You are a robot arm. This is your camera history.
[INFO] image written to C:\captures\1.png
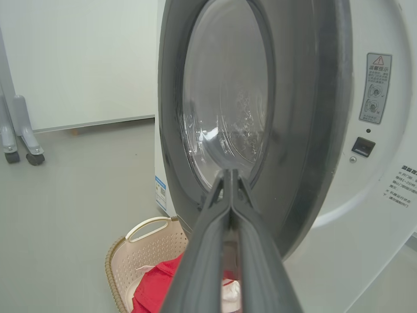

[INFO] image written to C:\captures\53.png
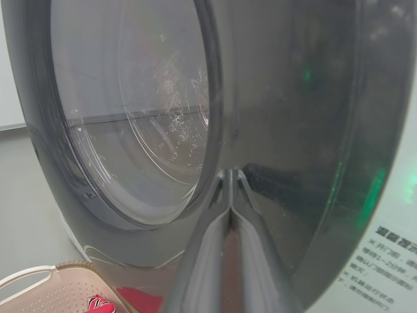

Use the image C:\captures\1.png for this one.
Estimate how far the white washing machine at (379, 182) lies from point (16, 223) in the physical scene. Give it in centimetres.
about 89.9 centimeters
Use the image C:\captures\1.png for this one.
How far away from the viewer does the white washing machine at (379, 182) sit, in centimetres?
about 24.3 centimeters
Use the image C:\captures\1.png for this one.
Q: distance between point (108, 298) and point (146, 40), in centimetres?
about 112.3 centimeters
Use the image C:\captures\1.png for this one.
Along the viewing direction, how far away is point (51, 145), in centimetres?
about 107.0 centimeters
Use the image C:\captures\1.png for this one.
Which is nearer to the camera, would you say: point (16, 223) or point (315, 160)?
point (315, 160)
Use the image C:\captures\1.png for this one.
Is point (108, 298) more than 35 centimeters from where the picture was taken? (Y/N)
Y
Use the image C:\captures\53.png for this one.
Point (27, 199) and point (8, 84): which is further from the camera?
point (8, 84)
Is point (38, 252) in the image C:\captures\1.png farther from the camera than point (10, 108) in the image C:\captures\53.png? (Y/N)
N
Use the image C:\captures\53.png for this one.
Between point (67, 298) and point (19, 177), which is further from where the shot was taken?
point (19, 177)
